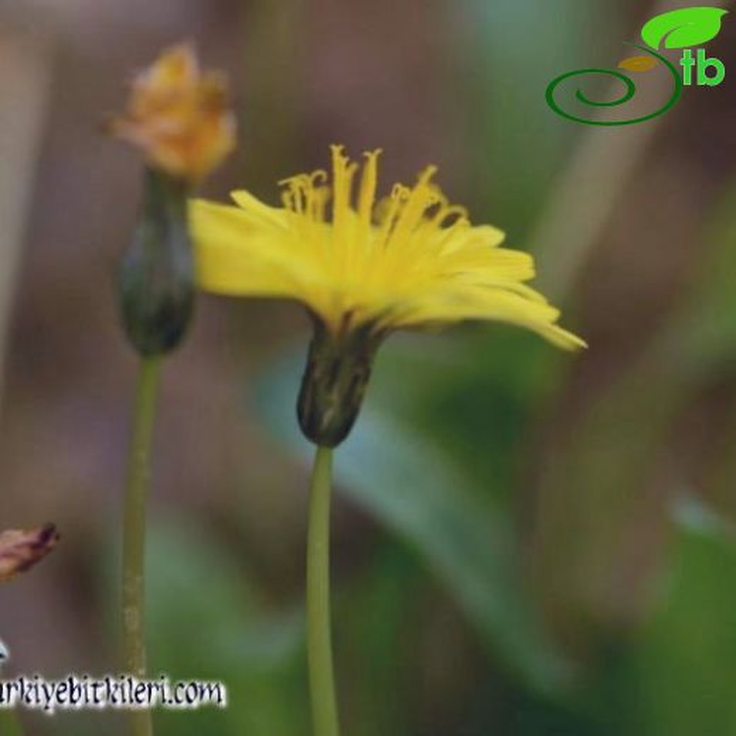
[INFO] the dried flower head at 179,116 to the flower bud at 159,269 dist: 0.9 centimetres.
[INFO] the flower bud at 159,269 distance from viewpoint: 14.1 centimetres.
[INFO] range to the dried flower head at 179,116: 13.9 centimetres.
